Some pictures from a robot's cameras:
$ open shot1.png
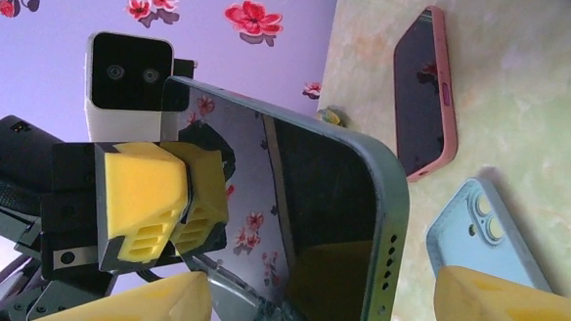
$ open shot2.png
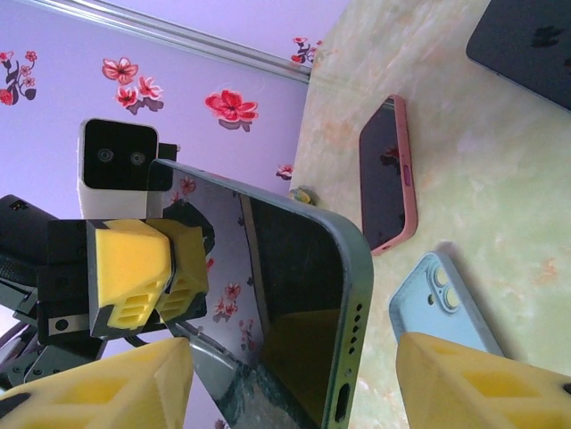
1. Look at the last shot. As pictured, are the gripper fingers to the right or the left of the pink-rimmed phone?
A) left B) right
A)
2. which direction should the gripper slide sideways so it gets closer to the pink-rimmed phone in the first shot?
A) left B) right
B)
